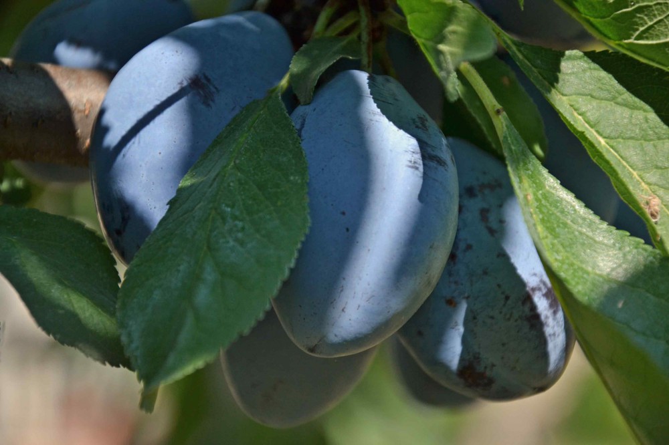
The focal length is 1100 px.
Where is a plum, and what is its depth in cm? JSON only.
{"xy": [367, 214], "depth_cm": 17.4}
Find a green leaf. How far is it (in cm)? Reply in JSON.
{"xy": [217, 248], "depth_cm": 16.4}
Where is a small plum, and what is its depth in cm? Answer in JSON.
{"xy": [490, 297], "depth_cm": 19.8}
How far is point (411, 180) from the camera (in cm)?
17.6
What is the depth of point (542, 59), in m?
0.198
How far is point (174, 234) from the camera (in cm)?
16.9
